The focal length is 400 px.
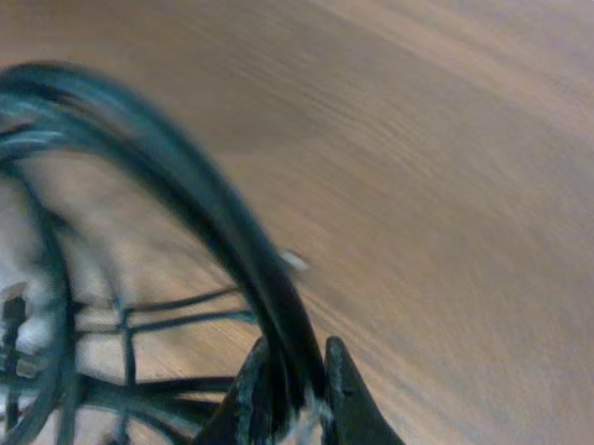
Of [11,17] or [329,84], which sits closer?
[329,84]

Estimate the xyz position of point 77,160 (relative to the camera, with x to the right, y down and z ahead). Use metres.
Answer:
(-0.190, -0.054, 0.348)

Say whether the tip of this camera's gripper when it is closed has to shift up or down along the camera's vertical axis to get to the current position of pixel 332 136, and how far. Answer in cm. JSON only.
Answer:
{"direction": "up", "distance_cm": 10.9}

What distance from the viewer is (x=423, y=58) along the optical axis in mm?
366

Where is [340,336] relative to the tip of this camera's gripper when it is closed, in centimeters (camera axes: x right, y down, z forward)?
(3.2, 5.0, 20.3)

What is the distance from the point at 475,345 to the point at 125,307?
0.869 ft

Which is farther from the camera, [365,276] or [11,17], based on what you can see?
[11,17]

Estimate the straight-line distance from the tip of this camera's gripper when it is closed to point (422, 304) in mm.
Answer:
229

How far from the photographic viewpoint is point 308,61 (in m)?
0.370

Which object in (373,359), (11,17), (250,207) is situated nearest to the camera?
(373,359)

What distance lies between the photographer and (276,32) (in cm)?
38.1

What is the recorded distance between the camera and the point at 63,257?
1.066ft

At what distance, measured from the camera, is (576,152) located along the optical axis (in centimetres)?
33.2

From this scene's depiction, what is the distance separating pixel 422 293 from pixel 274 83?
0.730 feet

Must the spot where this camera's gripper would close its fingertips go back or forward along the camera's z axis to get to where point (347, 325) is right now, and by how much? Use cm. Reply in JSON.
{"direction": "forward", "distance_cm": 20.5}

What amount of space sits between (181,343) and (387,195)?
0.649ft

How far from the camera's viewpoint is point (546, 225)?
316mm

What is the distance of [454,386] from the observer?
285 millimetres

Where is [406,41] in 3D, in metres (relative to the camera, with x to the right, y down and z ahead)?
(0.102, -0.169, 0.372)

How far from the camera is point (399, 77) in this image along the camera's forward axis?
361mm

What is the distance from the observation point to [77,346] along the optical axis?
0.996 ft

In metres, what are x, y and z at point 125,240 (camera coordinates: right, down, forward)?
(-0.138, 0.014, 0.326)

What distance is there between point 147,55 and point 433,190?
0.953ft

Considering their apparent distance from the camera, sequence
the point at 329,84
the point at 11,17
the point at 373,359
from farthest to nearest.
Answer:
the point at 11,17
the point at 329,84
the point at 373,359

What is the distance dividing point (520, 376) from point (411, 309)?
0.088 m

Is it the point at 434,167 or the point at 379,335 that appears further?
the point at 434,167

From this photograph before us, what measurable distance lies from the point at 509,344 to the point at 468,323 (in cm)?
3.2
